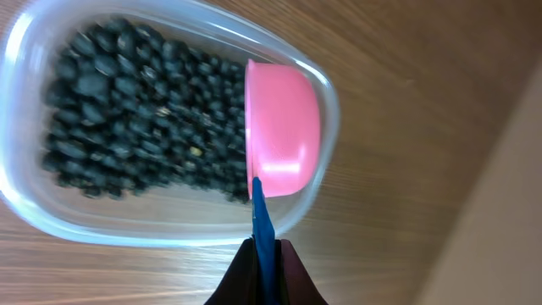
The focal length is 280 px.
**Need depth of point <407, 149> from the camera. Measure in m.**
Approximately 0.334 m

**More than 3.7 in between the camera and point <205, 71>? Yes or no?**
Yes

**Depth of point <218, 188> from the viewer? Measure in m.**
Approximately 0.195 m

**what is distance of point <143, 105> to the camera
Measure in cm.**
Approximately 14.2 cm

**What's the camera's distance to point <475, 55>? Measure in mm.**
Approximately 335 mm

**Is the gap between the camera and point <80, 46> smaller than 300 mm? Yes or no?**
Yes

